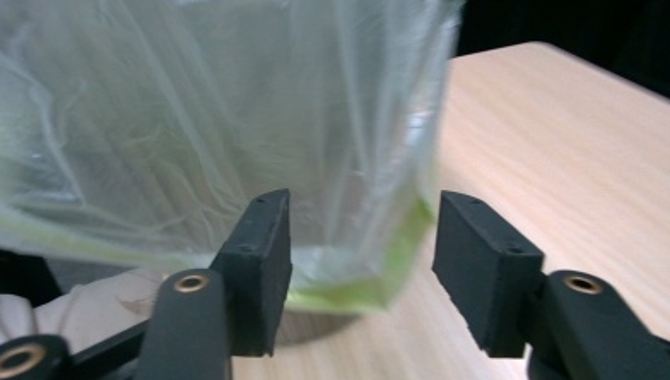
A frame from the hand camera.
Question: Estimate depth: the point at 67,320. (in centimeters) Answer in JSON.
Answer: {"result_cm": 37.5}

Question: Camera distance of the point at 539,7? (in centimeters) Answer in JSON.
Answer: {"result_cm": 141.2}

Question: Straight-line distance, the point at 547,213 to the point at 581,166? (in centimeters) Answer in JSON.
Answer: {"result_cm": 8.6}

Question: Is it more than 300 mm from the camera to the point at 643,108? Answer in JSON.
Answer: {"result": true}

